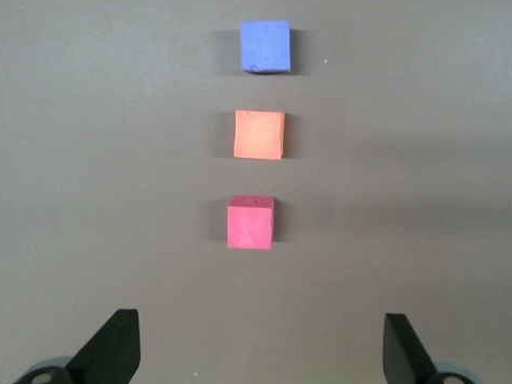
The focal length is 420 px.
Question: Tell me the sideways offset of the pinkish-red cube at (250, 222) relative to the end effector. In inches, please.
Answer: 1.7 inches to the left

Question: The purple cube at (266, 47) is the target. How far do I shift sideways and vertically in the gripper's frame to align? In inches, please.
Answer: 0.7 inches to the left / 7.7 inches up

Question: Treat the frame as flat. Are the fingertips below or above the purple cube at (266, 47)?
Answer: below

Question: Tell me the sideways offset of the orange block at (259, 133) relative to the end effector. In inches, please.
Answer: 1.1 inches to the left

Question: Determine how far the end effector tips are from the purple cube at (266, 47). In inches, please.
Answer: about 16.5 inches

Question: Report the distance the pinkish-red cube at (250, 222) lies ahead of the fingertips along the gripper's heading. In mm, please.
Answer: about 401 millimeters

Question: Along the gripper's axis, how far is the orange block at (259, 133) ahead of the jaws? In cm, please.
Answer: about 39.0 centimeters

